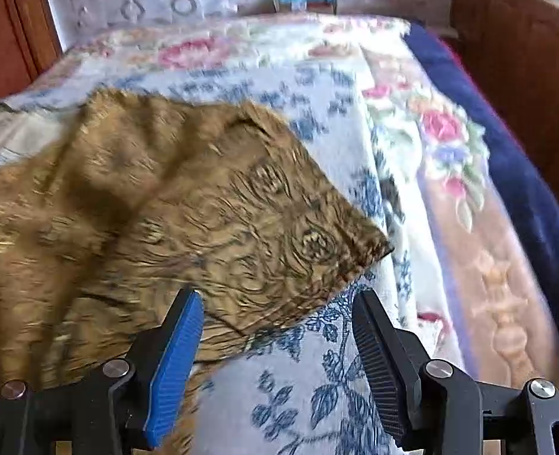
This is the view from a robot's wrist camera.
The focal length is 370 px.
Query: Compare the depth of the blue-flowered sheet at 316,425 and the shirt sleeve at 280,230. Which is farther? Reply in plain English.
Result: Between the blue-flowered sheet at 316,425 and the shirt sleeve at 280,230, the greater distance from the camera belongs to the shirt sleeve.
Query: Compare the depth of point 275,105 and point 234,383. Which is farther? Reply in plain English.
Result: Between point 275,105 and point 234,383, the greater distance from the camera belongs to point 275,105.
Query: Compare the depth of point 145,290 and point 465,48. Which is farther? Reply in plain English.
Result: Between point 145,290 and point 465,48, the greater distance from the camera belongs to point 465,48.
Query: Compare the depth of point 342,272 and point 546,363. Which is farther? Reply in plain English.
Result: Between point 342,272 and point 546,363, the greater distance from the camera belongs to point 546,363.
